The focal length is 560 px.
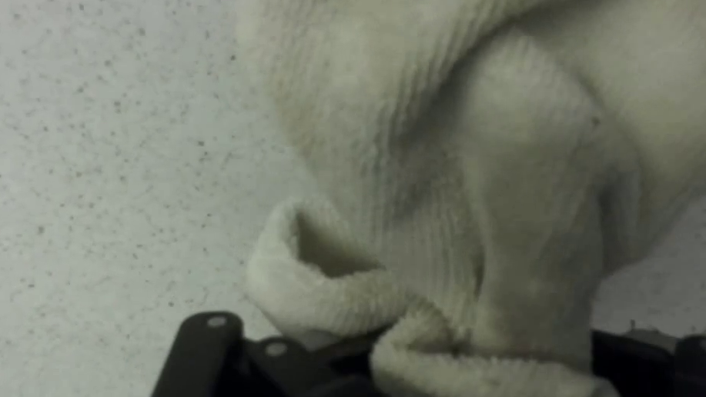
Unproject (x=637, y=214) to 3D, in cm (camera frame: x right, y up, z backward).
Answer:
(5.8, -0.3, -11.5)

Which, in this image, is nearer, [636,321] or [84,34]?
[84,34]

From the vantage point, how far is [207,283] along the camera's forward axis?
221 mm

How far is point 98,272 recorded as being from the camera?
21.9cm

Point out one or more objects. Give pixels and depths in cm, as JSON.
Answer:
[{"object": "cloth", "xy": [527, 128], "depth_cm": 10.4}]

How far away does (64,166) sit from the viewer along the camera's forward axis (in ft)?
0.651

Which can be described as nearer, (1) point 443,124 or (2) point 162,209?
(1) point 443,124

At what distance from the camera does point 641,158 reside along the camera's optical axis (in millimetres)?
111

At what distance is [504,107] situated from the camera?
0.341 feet

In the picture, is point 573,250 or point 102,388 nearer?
point 573,250

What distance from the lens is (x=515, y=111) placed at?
103mm

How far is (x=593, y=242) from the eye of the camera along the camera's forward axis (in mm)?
109

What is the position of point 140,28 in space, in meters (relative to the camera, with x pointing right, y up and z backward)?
(-0.066, 0.053, -0.177)

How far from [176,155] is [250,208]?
0.032 metres

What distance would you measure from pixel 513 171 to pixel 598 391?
41mm

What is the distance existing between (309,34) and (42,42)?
0.115 m

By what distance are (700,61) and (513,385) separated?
70mm

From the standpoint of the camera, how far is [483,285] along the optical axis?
116 mm
